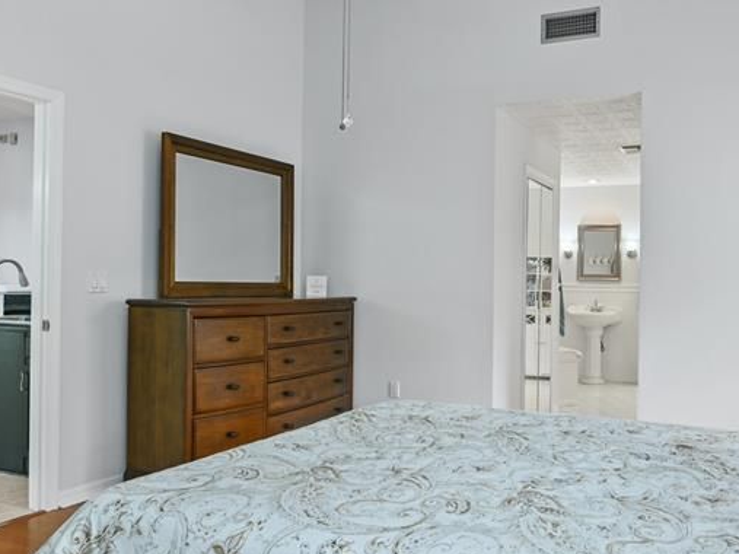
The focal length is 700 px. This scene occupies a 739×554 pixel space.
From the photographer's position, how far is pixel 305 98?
16.7 ft

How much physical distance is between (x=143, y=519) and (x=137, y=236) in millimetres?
2812

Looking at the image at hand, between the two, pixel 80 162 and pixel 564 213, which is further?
pixel 564 213

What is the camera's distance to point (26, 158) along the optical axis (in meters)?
7.39

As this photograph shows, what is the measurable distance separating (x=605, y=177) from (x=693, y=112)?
171 inches

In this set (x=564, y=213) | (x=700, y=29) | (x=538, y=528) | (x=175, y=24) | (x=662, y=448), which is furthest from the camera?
(x=564, y=213)

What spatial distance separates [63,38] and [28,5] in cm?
21

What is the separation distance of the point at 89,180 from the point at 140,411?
126cm

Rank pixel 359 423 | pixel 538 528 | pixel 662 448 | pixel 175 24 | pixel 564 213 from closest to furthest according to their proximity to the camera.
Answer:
pixel 538 528 < pixel 662 448 < pixel 359 423 < pixel 175 24 < pixel 564 213

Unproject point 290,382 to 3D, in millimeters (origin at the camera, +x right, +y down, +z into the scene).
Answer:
(-444, 634, 4309)

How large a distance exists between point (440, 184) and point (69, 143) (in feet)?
6.77

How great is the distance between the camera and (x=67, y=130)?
388 cm

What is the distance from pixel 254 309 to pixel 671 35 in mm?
2789

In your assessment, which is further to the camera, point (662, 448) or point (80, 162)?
point (80, 162)

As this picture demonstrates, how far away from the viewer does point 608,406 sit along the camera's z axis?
662cm

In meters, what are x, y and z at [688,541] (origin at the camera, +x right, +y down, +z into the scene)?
(0.59, 0.49, 1.22)

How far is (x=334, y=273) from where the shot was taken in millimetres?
4909

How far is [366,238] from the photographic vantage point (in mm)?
4790

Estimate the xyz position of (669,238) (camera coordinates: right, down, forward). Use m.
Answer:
(1.67, -0.22, 3.69)

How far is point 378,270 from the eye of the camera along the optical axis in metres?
4.74

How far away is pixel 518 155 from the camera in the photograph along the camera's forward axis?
471cm

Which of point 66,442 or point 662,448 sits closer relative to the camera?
point 662,448

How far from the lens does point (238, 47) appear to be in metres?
4.72
